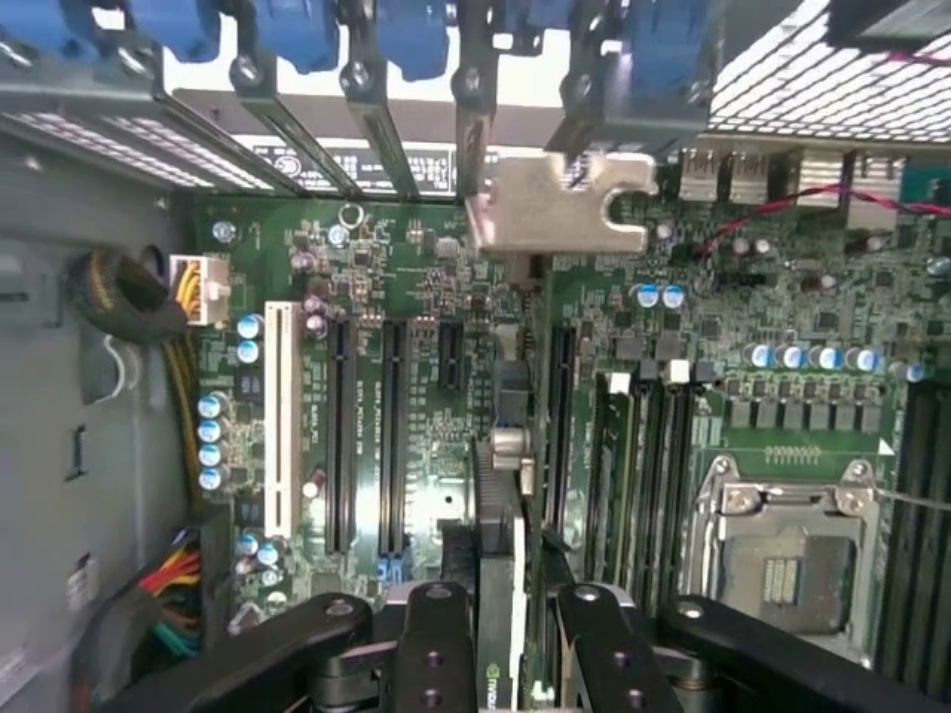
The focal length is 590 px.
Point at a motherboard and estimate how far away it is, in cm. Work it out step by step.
Pixel: (711, 389)
Endpoints: (203, 397), (900, 431)
Span in the image = √((900 - 203)² + (431 - 397)²) = 698 px
True span ≈ 26.9 cm
Distance from the camera = focal length × true span / span in the image = 590 × 26.9 / 698 = 22.7 cm
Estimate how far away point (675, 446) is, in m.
0.226
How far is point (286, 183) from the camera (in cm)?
19.0
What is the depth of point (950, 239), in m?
0.222
